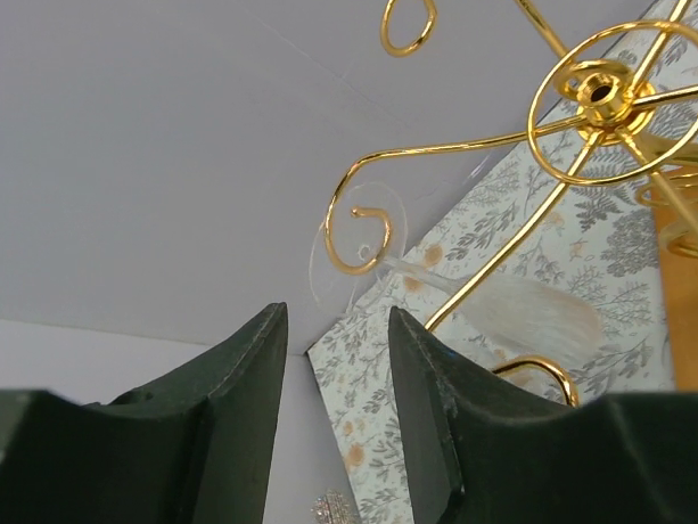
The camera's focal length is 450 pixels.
> Judge whether the spot at column 457, row 111 lies more than 0.7 m away from the camera. True or false?
false
> Give the depth of the spot at column 155, row 263 relative to the camera. Give it in m.
0.510
> Find the distance between the spot at column 632, row 204 and the camera. Give it in m.
0.432
> Straight-line distance, the spot at column 632, row 204 to the spot at column 320, row 471 (m)?
0.511
> Compared with the spot at column 476, row 82, is the spot at column 320, row 471 farther from the camera? True or false?
true
> Estimate the camera's range to the spot at column 602, row 384. Give it in m.
0.414
> Find the depth of the spot at column 298, row 122. Give it in m.
0.448
